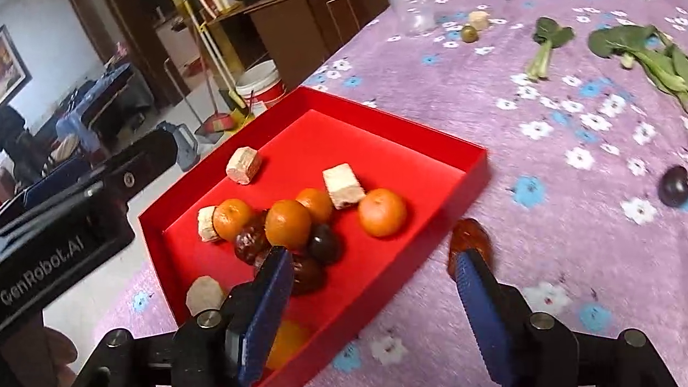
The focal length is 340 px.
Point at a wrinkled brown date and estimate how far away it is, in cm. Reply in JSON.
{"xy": [467, 233], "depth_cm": 19.2}
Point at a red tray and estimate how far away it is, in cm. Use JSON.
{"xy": [312, 132], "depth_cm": 35.4}
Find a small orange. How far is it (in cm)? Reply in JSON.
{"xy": [233, 213], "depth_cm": 25.2}
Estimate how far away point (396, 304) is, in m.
0.20
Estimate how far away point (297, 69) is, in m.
1.74
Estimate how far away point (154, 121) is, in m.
3.11
